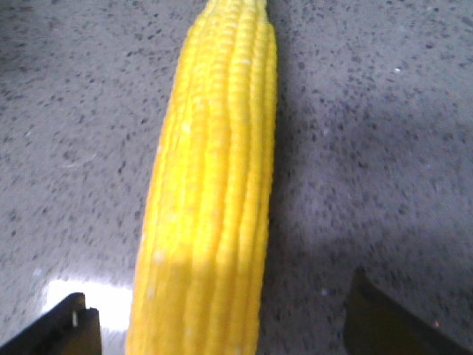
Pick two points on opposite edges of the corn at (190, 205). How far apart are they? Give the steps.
Physical size ≈ 4.8 cm
Endpoints: (147, 200), (266, 216)
Apparent size = sqrt((266 - 147)^2 + (216 - 200)^2) = 120 px
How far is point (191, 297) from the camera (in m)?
0.157
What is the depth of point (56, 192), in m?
0.217
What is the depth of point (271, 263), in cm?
20.0
